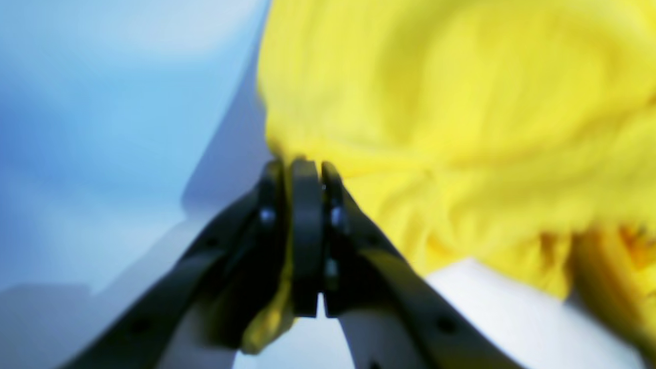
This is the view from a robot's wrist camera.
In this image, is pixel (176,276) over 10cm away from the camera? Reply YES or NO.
NO.
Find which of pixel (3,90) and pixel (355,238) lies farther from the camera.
pixel (3,90)
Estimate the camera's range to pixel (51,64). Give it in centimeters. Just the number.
18.0
